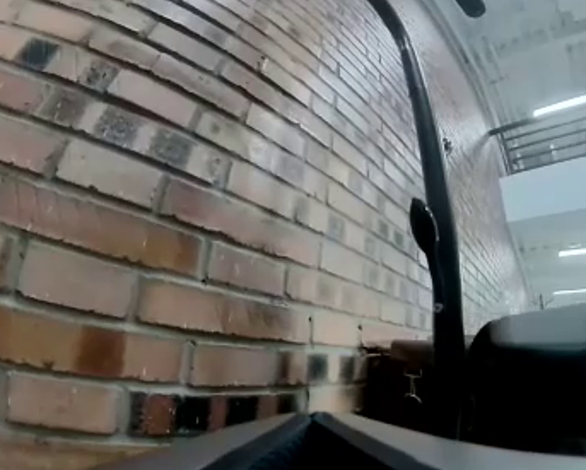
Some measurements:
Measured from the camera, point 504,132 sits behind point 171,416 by 311.8 centimeters.
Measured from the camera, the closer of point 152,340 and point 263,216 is point 152,340.
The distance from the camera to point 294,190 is 43.2 centimeters.
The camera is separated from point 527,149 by 309.2 centimeters.
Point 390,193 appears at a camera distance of 65.0 centimeters.
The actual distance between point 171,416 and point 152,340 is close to 8.9 centimeters.
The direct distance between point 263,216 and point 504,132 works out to 479.4 centimeters.
